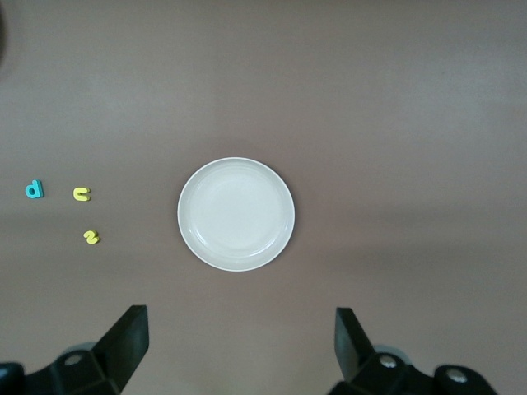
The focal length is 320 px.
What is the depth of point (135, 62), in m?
0.52
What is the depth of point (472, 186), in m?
0.55
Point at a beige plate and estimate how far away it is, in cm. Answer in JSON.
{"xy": [236, 214], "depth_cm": 55.8}
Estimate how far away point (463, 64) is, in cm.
51.2
